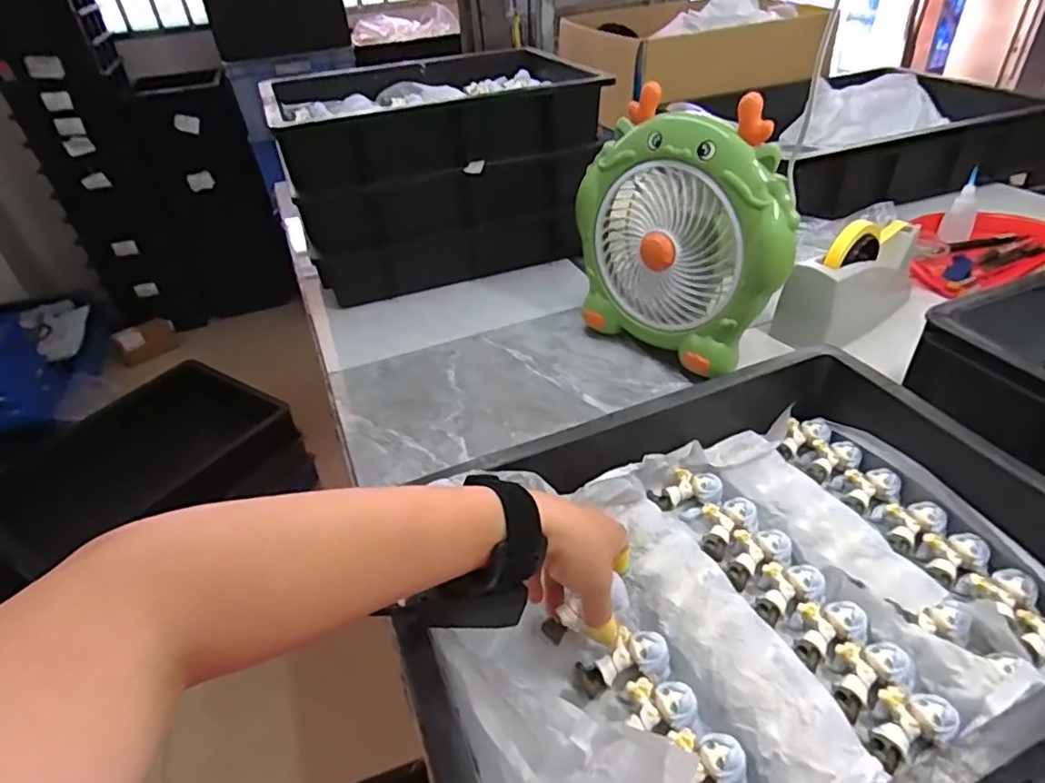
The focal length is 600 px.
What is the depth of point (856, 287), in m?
0.700
